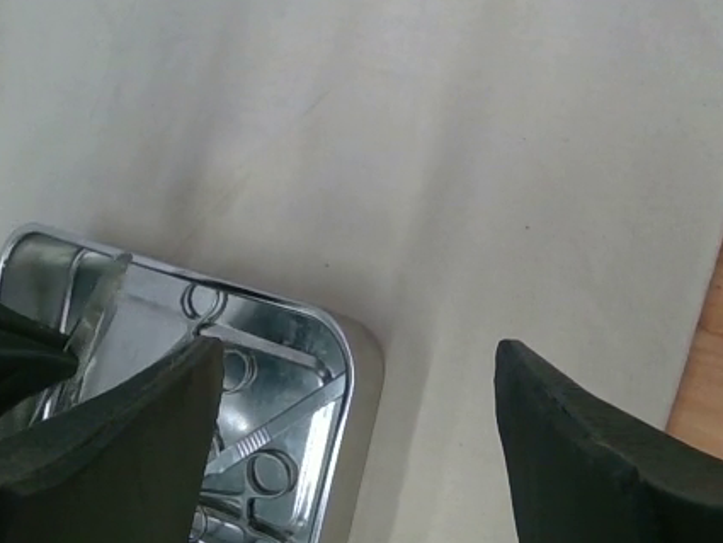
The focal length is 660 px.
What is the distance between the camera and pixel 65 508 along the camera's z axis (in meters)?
0.08

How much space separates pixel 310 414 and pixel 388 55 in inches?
7.17

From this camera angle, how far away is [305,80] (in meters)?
0.34

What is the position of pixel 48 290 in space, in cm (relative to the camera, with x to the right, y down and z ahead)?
(-19.1, 1.1, 41.0)

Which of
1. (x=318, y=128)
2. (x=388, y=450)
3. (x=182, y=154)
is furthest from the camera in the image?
(x=182, y=154)

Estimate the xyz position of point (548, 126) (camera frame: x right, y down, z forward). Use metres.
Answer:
(0.082, -0.063, 0.285)

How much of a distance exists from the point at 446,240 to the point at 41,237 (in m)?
0.24

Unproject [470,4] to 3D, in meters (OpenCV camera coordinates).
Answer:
(0.051, -0.124, 0.305)

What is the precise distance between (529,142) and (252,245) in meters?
0.15

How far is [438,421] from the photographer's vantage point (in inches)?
11.93

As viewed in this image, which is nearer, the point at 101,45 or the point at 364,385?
the point at 364,385

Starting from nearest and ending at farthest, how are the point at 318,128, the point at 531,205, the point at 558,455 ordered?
the point at 558,455
the point at 531,205
the point at 318,128

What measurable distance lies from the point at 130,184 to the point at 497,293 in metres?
0.23

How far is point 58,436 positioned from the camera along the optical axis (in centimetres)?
9.1

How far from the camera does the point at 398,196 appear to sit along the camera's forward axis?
0.32 meters

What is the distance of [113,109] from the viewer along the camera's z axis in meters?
0.41

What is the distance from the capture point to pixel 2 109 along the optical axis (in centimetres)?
45.9

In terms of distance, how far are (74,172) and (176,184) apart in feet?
0.28

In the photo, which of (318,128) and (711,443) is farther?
(318,128)

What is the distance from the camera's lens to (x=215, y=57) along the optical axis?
1.227 feet

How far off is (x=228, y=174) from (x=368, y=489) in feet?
0.59

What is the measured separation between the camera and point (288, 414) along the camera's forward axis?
34.0 cm

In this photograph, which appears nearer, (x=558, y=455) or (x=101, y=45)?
(x=558, y=455)
